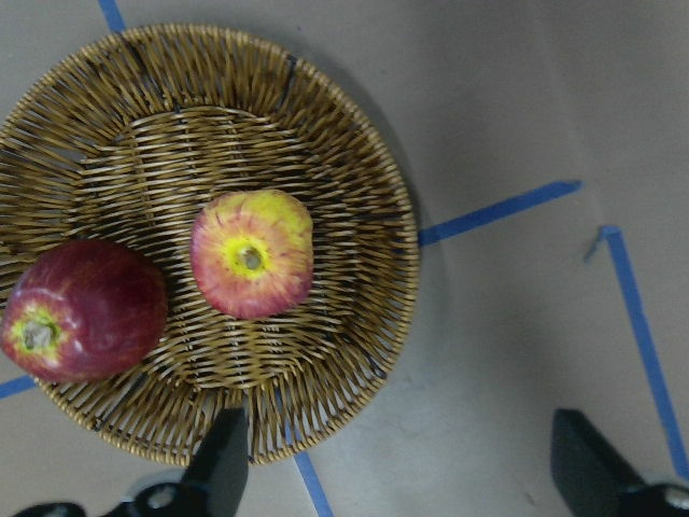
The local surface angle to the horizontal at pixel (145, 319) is 70 deg.
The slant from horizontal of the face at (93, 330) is 38 deg.
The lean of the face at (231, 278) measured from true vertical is 80 deg.
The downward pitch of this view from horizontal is 80 deg.
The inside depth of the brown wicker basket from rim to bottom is 1.3 inches.
